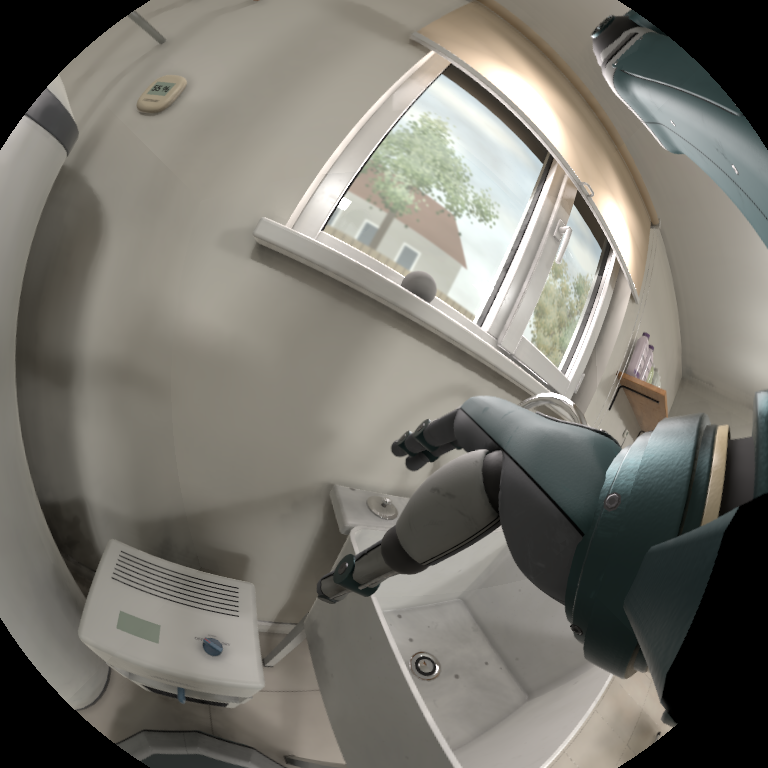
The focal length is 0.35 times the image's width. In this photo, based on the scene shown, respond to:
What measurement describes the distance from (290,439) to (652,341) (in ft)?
5.55

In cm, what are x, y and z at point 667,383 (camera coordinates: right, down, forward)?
(227.3, -0.4, 131.4)

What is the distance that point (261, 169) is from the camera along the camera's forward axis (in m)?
0.29

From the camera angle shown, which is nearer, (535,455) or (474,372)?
(535,455)

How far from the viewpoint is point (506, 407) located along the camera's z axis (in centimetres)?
10.0

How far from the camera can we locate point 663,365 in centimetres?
113.0

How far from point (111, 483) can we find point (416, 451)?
0.66 meters

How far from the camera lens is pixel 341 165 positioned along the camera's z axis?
0.39 meters

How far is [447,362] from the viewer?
0.51 metres

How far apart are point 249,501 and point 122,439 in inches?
11.62

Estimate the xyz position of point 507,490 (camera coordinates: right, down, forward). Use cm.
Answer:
(3.4, 2.9, 6.5)

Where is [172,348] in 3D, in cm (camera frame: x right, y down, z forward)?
(-33.8, -5.7, 33.8)

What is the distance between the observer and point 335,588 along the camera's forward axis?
0.10 meters

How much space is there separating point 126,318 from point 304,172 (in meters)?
0.37

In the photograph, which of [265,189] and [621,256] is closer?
[265,189]

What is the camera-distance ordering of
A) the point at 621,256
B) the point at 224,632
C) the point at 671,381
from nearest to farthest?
the point at 224,632 → the point at 621,256 → the point at 671,381

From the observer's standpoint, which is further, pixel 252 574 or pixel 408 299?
pixel 252 574

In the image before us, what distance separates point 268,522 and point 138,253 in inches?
22.77

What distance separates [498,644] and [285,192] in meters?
1.15

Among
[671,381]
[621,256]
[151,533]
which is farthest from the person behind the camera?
[671,381]

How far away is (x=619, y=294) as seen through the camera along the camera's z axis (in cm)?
75.2

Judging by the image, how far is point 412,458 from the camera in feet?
0.67

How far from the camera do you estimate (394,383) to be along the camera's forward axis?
0.49 meters
